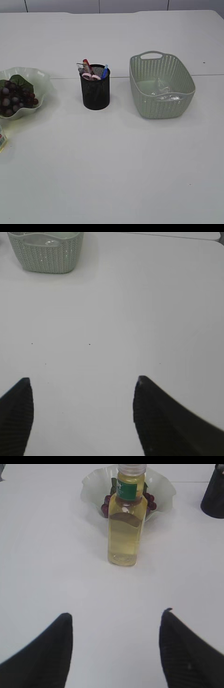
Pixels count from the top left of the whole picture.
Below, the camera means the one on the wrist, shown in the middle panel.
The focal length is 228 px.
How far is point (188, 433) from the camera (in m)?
0.070
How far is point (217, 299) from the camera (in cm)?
48.2
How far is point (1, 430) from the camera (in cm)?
7.8
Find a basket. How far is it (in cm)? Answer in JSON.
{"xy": [45, 253], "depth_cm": 46.3}
